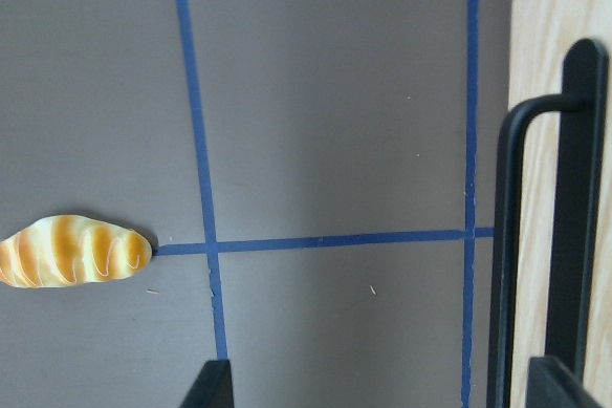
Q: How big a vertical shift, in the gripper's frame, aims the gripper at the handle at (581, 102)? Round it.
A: Go 0.09 m up.
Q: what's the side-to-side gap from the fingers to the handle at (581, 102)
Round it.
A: Looks like 0.09 m to the right.
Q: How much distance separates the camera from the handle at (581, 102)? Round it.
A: I'd estimate 0.22 m.
